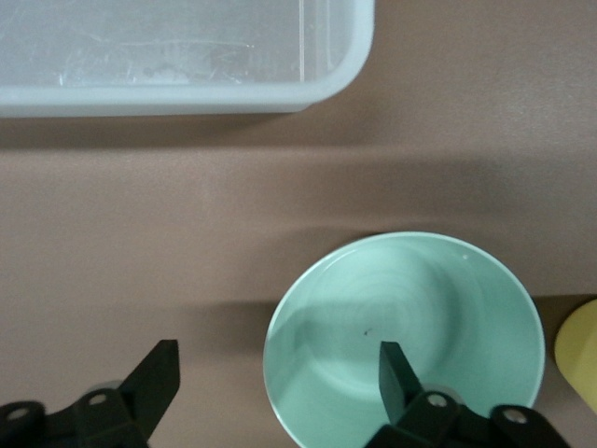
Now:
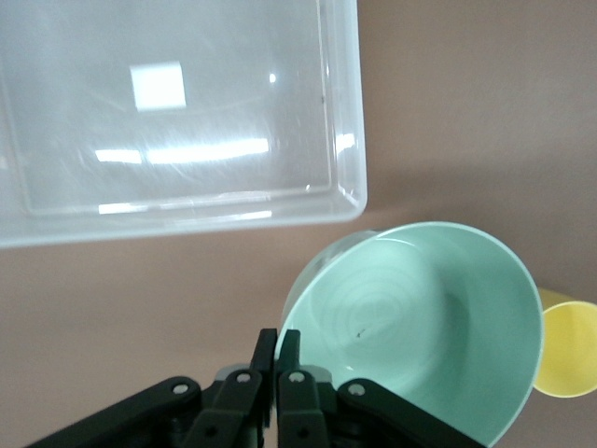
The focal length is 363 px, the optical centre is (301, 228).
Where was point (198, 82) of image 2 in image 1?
out of view
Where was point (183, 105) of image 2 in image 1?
out of view
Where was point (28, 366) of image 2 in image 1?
out of view
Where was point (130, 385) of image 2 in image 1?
out of view
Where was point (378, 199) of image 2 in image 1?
[395, 120]
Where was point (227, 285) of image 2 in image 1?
[108, 261]
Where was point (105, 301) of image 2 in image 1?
out of view
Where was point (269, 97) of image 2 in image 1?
out of view
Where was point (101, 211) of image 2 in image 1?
out of view
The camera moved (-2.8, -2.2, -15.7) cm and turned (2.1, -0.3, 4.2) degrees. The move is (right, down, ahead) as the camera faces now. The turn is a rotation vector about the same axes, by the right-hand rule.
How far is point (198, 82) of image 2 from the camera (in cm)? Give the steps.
Match in image 1: out of view, so can't triangulate
Depth by eye ≈ 31.7 cm
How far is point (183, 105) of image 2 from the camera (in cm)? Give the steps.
Match in image 1: out of view, so can't triangulate
Depth by eye ≈ 32.0 cm
